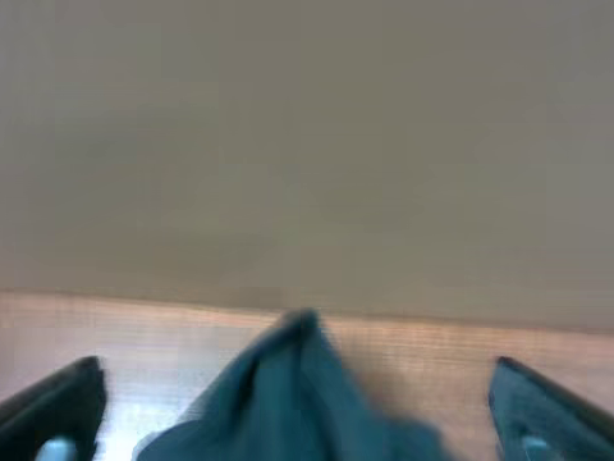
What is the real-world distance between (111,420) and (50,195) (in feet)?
0.583

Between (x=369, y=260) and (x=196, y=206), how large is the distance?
115mm

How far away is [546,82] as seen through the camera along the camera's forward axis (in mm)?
156

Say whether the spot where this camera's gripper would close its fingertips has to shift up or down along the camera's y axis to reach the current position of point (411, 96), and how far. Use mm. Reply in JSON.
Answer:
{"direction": "up", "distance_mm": 88}

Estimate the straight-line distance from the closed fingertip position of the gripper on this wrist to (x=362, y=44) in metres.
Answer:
0.120

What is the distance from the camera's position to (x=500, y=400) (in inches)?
3.59

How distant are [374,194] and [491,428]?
189 millimetres

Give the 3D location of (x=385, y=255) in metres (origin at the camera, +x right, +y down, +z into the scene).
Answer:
(0.050, 0.016, 0.266)

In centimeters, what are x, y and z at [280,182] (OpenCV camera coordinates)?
(-1.4, -2.5, 22.0)

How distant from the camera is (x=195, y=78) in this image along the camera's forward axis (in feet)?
0.568

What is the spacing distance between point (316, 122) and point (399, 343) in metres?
0.208

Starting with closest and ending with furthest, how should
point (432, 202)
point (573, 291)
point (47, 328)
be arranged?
point (432, 202) < point (573, 291) < point (47, 328)

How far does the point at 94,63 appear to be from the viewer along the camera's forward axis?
0.566ft

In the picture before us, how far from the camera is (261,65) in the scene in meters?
0.165

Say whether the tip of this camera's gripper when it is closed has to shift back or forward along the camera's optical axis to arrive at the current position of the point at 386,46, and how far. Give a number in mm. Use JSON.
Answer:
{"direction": "forward", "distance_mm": 57}

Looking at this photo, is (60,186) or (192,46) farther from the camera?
(60,186)

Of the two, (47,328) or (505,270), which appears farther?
(47,328)

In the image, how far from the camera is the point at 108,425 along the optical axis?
311 mm

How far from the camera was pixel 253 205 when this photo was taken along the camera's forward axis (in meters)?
0.240

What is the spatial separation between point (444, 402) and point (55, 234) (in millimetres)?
304

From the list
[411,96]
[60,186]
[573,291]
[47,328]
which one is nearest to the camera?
[411,96]

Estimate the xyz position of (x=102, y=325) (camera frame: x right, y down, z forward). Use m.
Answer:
(-0.182, 0.085, 0.366)

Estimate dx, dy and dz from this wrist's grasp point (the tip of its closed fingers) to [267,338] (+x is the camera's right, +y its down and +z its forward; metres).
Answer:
(-0.029, 0.054, 0.242)

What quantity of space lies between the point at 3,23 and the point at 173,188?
10.5cm

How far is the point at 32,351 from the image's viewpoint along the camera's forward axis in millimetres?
358

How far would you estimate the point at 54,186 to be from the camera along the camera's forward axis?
248mm

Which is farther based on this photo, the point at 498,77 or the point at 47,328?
the point at 47,328
